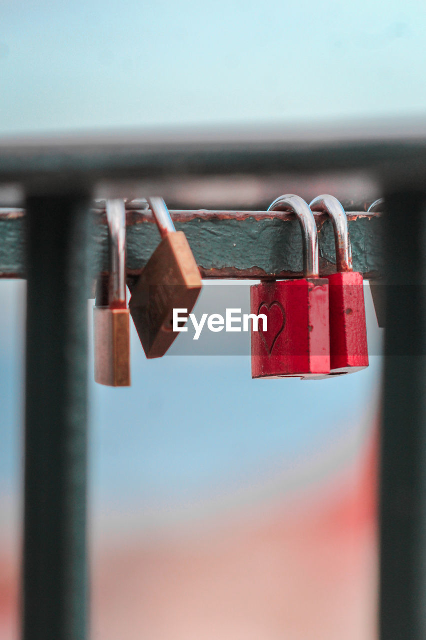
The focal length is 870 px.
Estimate depth: the red padlock near (292, 312). [cm]
I'd say 34.6 cm.
From where this photo was taken, how far away is the padlock near (113, 308)? [cm]
Somewhere near 31.3 cm.
Let me know the depth of point (31, 533). [cm]
Roughly 20.5 cm from the viewpoint.
the depth at point (294, 241)? [cm]
It's roughly 35.0 cm from the lens.
How far is the padlock shackle near (117, 250) from where the picture was taken? [cm]
About 31.3 cm.
How far away from the viewer does point (82, 394) sit? [cm]
Point (82, 394) sits about 21.0 cm away.
I'd like the distance from the camera to point (367, 172). [cm]
That's 19.6 cm.
What is the direct line distance between the red padlock near (292, 312) and the padlock shackle near (117, 250)? [cm]
I'd say 7.7 cm.
